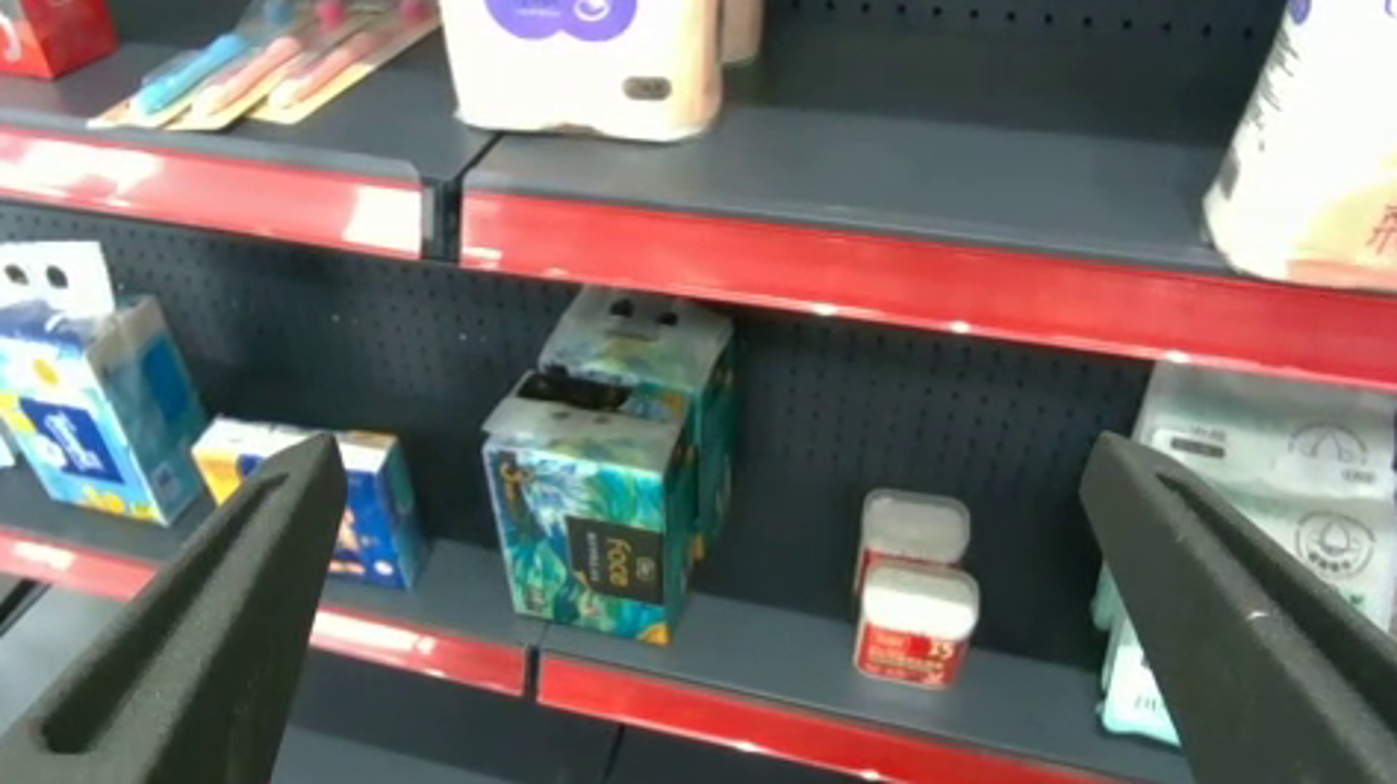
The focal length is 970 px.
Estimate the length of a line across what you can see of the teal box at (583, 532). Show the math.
Real size ≈ 19.0 cm
Edges: (575, 622), (597, 384)
Size in pixels = √((597 - 575)² + (622 - 384)²) = 239 px
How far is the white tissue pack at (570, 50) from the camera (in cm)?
53.3
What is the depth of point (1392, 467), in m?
0.708
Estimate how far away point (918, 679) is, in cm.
73.0
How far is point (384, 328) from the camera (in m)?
0.927
